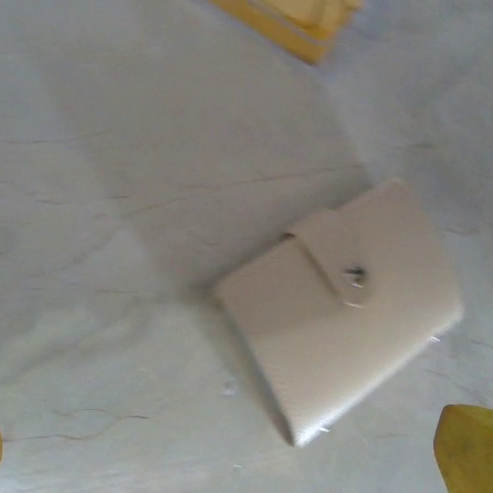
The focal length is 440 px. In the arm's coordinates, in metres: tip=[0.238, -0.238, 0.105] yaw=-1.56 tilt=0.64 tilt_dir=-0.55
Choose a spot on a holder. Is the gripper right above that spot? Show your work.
Holder: at (341, 321)
Spot straight below the gripper: (135, 371)
Offset right in the image: about 0.079 m
Offset up in the image: about 0.019 m
Image right, in the arm's axes = (cos(yaw), sin(yaw)) = (cos(-1.56), sin(-1.56)) = (0.011, -1.000)
Image up, in the arm's axes = (-sin(yaw), cos(yaw)) = (1.000, 0.011)
Move = offset right * image right + offset up * image up = 0.079 * (0.011, -1.000) + 0.019 * (1.000, 0.011) = (0.020, -0.079) m
New position = tip + move = (0.238, -0.238) + (0.020, -0.079) = (0.258, -0.317) m
Distance to move = sqrt(0.020^2 + (-0.079)^2) = 0.081 m
Lined up (within 0.02 m)? 0.081 >= 0.02, so no
